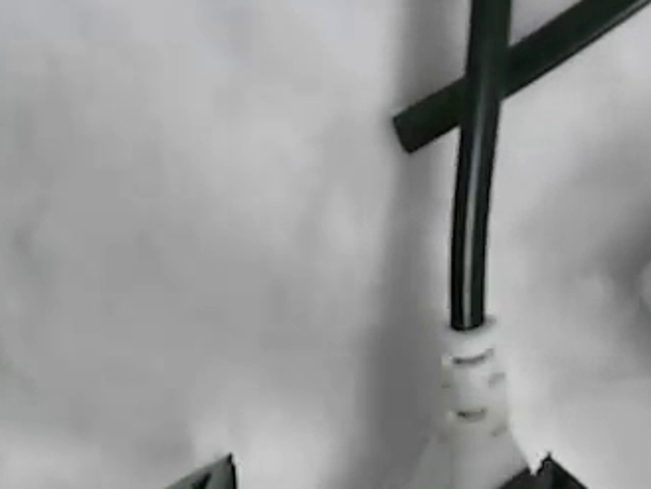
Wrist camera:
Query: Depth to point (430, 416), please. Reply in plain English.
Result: About 0.138 meters from the camera.
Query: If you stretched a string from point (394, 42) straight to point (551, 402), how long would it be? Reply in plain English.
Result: Around 0.060 meters, point to point.
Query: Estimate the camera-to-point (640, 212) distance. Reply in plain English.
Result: I'd say 0.128 meters.
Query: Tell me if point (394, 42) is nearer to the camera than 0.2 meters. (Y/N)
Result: Y.
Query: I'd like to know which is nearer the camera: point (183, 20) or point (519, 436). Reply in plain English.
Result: point (183, 20)
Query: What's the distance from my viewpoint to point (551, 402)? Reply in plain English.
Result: Somewhere near 0.138 meters.
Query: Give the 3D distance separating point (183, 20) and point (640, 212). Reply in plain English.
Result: approx 0.068 meters
